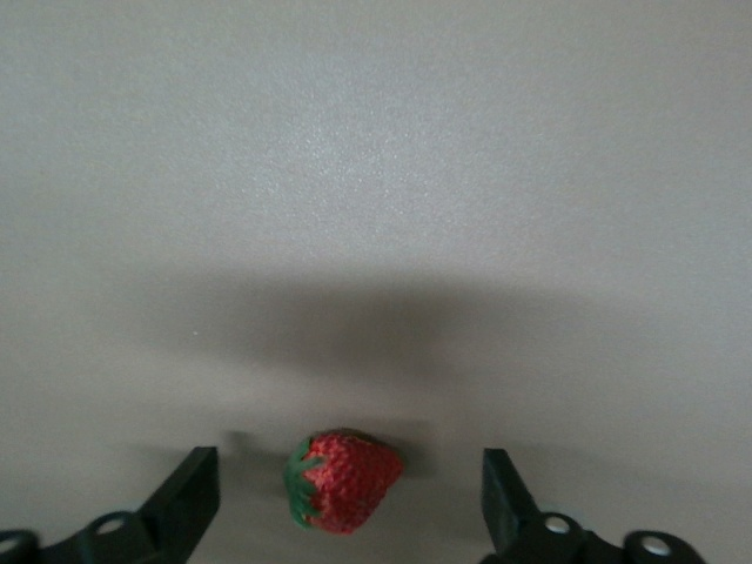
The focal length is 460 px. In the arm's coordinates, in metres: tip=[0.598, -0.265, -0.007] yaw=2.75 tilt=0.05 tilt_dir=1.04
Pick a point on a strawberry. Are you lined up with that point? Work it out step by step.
Strawberry: pixel (341, 472)
Where the gripper would land: (351, 459)
Offset right in the picture ≈ -0.001 m
Offset up in the picture ≈ 0.007 m, after correcting for the viewing angle (in raw pixels, the point is below the landing spot)
Picture right, in the arm's axes = (cos(yaw), sin(yaw)) = (cos(2.75), sin(2.75)) = (-0.924, 0.382)
Picture up, in the arm's axes = (-sin(yaw), cos(yaw)) = (-0.382, -0.924)
Move = offset right · picture right + offset up · picture up = -0.001 · (-0.924, 0.382) + 0.007 · (-0.382, -0.924) = (-0.002, -0.007) m
New position = tip + move = (0.598, -0.265) + (-0.002, -0.007) = (0.596, -0.272) m
Length of the move = √((-0.002)² + (-0.007)²) = 0.007 m
Lined up (within 0.02 m)? 0.007 < 0.02, so yes
